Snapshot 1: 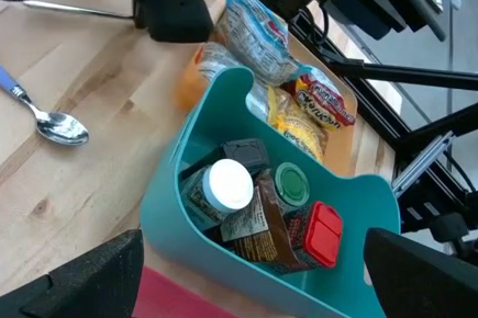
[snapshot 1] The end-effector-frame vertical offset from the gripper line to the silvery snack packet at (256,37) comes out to 7.2 centimeters up.
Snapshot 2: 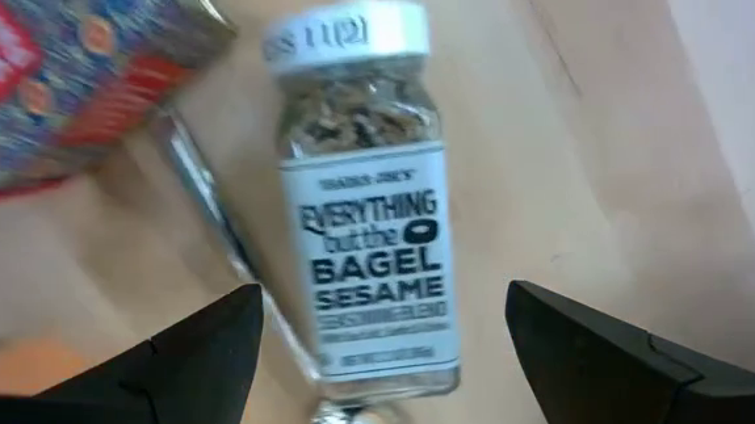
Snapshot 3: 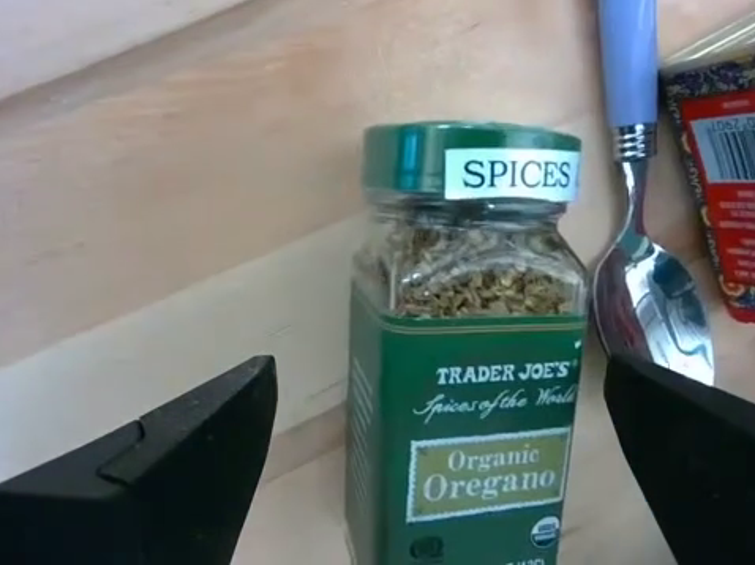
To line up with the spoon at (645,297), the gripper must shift right.
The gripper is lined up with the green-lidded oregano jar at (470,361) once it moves 0.3 centimeters to the right and 1.3 centimeters up.
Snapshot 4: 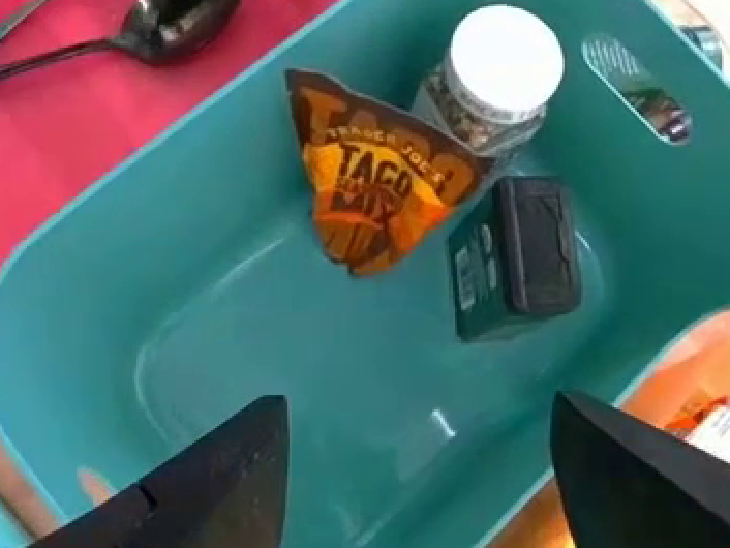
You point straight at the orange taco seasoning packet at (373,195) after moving 1.0 centimeters to the left and 0.2 centimeters up.
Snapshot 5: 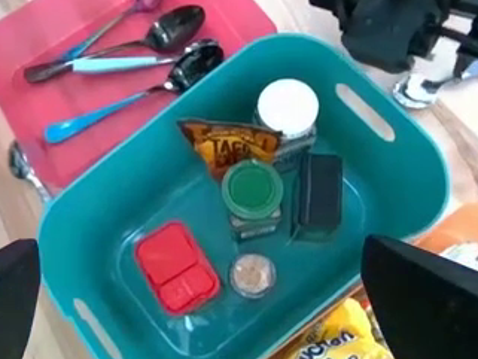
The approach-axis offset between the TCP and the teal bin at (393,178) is 26.1 centimeters.
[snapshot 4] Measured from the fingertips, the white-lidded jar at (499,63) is 19.2 centimeters away.
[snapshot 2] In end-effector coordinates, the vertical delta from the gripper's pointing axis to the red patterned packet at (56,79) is 5.5 centimeters up.
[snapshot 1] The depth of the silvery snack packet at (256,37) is 42.7 centimeters.
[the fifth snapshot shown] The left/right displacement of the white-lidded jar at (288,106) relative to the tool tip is 8.0 centimeters to the right.
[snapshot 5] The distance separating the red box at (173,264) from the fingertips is 26.7 centimeters.
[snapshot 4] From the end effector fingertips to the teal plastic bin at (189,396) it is 23.3 centimeters.
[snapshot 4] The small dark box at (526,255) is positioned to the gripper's right.
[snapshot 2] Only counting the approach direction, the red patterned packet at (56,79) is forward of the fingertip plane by 1.1 centimeters.
